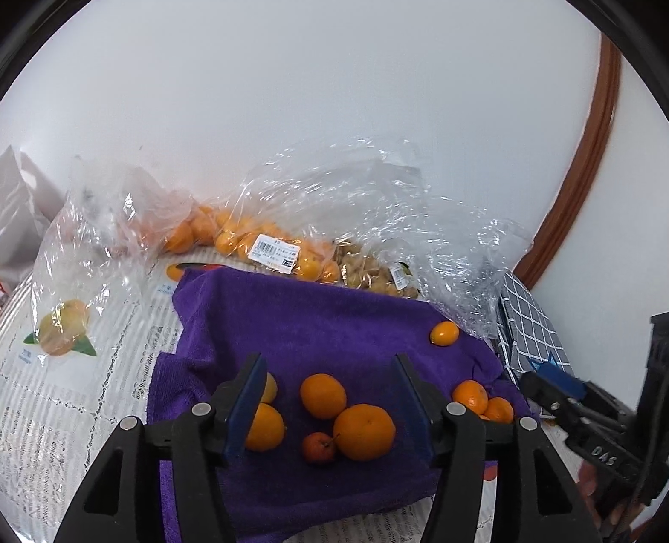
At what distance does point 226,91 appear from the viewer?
276mm

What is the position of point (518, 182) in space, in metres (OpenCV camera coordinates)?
(0.405, -0.204, 0.453)

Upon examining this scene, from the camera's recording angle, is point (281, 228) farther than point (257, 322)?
Yes

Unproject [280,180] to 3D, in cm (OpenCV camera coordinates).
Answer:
(-7.4, -12.7, 34.4)

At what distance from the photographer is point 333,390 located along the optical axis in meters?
0.17

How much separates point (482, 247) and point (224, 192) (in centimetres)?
34.9

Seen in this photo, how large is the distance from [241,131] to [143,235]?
0.20m

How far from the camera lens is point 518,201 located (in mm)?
483

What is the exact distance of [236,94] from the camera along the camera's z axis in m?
0.28

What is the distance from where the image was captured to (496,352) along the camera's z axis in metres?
0.35

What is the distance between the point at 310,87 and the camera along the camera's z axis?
0.30 metres

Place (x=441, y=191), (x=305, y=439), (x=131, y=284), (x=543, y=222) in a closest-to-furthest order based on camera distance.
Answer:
(x=305, y=439) → (x=131, y=284) → (x=441, y=191) → (x=543, y=222)

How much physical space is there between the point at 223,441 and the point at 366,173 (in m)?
0.38

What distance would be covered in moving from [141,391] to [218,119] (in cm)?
34.0

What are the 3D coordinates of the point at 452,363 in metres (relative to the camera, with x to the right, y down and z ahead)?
(0.147, 0.112, 0.289)

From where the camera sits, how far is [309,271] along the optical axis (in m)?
0.32

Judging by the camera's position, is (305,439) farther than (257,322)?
No

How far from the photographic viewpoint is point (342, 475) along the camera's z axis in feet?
0.46

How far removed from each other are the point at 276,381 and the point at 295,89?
35.7 cm

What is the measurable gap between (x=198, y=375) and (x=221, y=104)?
34.0 centimetres

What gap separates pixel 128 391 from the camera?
0.13 metres

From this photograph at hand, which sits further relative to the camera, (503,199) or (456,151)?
(503,199)

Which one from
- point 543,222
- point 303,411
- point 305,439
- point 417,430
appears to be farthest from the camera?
point 543,222
